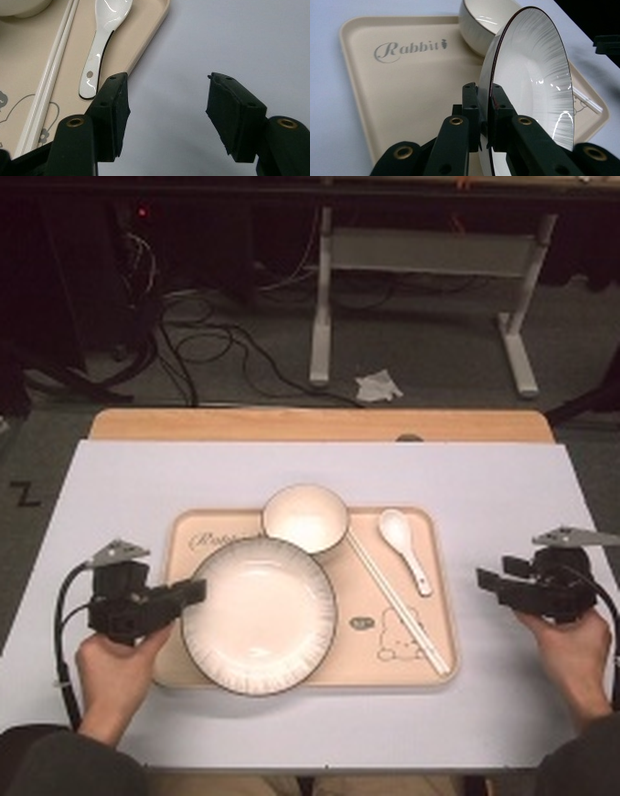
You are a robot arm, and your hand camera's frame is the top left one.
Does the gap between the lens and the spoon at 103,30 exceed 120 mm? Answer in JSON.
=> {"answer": true}
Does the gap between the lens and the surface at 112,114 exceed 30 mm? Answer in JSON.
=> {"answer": true}
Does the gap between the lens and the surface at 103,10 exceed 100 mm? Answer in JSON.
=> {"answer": true}
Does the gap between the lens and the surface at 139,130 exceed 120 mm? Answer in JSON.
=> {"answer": true}
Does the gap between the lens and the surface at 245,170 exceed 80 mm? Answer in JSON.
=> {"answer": true}
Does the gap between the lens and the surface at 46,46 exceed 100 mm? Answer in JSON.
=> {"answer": true}
